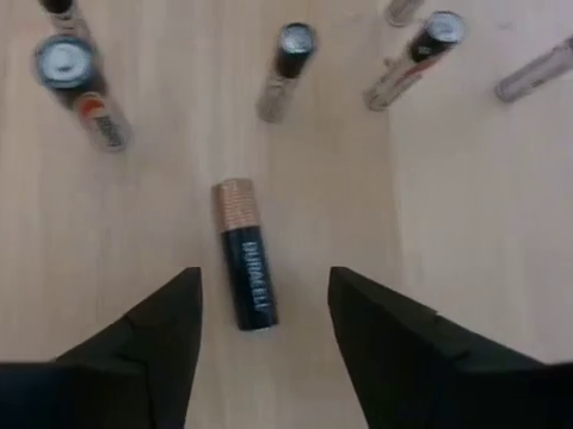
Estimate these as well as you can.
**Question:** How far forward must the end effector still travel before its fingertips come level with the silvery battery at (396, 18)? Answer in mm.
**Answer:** Looks like 56 millimeters.

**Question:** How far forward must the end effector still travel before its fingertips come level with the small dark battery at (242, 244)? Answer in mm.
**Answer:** Looks like 11 millimeters.

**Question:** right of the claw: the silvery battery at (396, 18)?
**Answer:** yep

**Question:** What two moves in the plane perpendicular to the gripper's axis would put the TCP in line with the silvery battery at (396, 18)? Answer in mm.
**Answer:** It's 48 millimeters right and 74 millimeters up in the gripper's frame.

